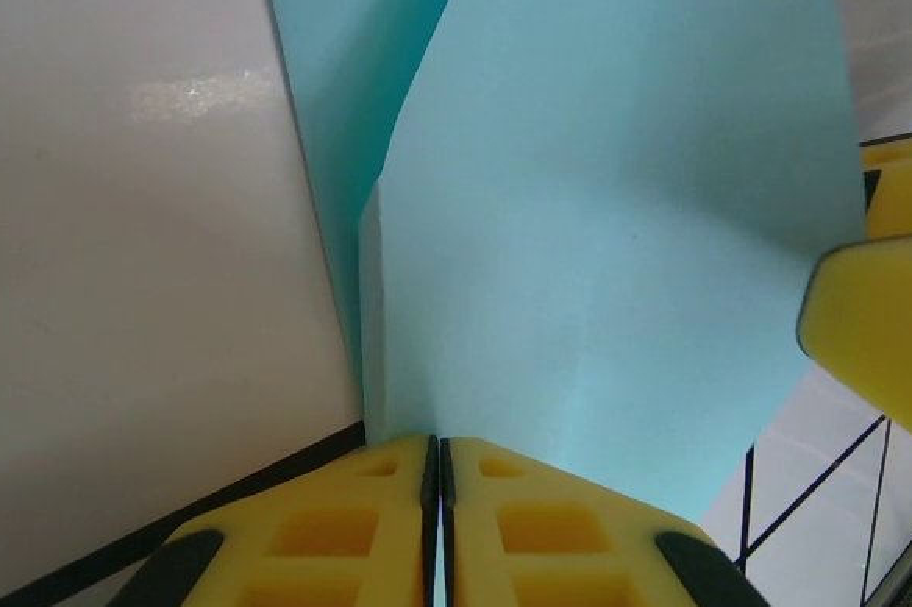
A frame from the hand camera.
- how do i move the hand so it points straight at the light turquoise sheet at (619, 180), left/right and up/down
- 2.9 cm right / 3.6 cm up
- Approach-axis distance from fingertips to the light turquoise sheet at (619, 180), please.
- 2.5 cm
